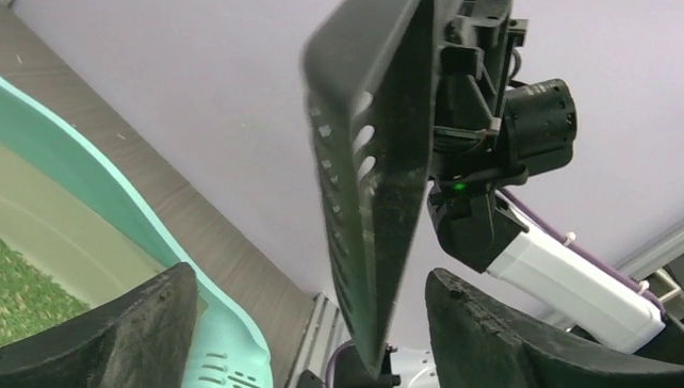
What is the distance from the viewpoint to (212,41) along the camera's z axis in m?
0.722

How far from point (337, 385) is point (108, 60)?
62.5 centimetres

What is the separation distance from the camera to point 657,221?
0.723m

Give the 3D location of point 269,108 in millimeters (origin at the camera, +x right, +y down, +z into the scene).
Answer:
(-118, -137, 742)

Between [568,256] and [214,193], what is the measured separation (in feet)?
1.851

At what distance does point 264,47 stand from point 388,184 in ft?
1.905

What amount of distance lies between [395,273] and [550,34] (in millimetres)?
621

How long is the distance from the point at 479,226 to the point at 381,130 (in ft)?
0.765

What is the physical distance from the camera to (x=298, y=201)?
782mm

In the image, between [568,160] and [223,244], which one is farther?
[223,244]

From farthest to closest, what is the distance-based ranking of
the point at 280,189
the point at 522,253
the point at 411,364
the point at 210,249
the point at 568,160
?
the point at 280,189, the point at 210,249, the point at 411,364, the point at 522,253, the point at 568,160

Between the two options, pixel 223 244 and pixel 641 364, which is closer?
pixel 641 364

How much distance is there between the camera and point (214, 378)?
36.5 centimetres

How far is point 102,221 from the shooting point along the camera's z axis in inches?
16.43

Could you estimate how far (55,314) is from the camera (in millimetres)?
403

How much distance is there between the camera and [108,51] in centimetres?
73.9

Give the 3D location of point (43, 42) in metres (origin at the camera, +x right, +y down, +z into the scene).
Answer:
(-0.484, -0.246, 0.726)

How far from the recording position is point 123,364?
8.8cm

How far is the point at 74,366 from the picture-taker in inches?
2.74

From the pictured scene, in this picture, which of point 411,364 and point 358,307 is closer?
point 358,307

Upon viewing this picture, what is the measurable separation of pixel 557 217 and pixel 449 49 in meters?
0.586

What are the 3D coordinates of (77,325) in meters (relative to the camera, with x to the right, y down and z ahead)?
(-0.053, 0.026, 0.088)

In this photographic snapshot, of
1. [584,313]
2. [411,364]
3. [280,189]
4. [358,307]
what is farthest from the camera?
[280,189]
